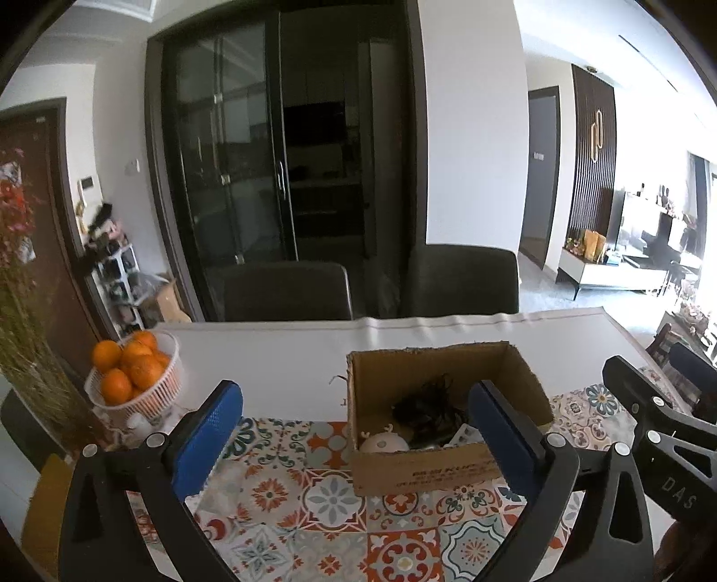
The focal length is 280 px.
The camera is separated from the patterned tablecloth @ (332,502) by 30.5 cm.
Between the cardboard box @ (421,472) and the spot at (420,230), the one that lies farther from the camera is the spot at (420,230).
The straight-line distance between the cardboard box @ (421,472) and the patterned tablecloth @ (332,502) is 14.2 cm.
